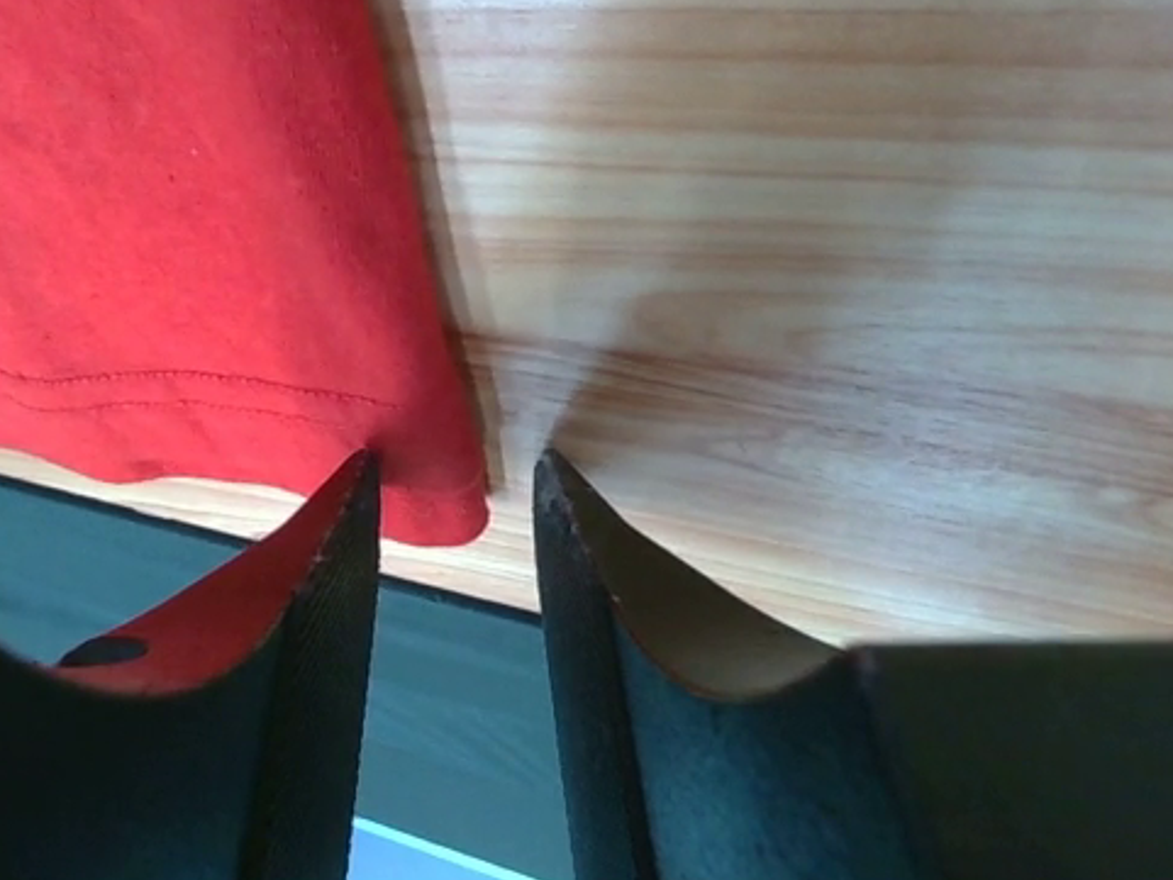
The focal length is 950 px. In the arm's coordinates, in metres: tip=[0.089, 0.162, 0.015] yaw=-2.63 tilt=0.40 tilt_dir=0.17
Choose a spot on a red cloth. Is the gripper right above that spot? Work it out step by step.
Red cloth: at (54, 169)
Going straight down, the gripper lands at: (458, 475)
Gap right in the image ≈ -0.064 m
Gap up in the image ≈ 0.042 m
Image right, in the arm's axes = (cos(yaw), sin(yaw)) = (cos(-2.63), sin(-2.63)) = (-0.872, -0.490)
Image up, in the arm's axes = (-sin(yaw), cos(yaw)) = (0.490, -0.872)
Move = gap right · image right + gap up · image up = -0.064 · (-0.872, -0.490) + 0.042 · (0.490, -0.872) = (0.076, -0.005) m
Target = tip + move = (0.089, 0.162) + (0.076, -0.005) = (0.165, 0.157) m
Distance to move = √(0.076² + (-0.005)²) = 0.076 m
Lined up (within 0.02 m)? 0.076 ≥ 0.02, so no
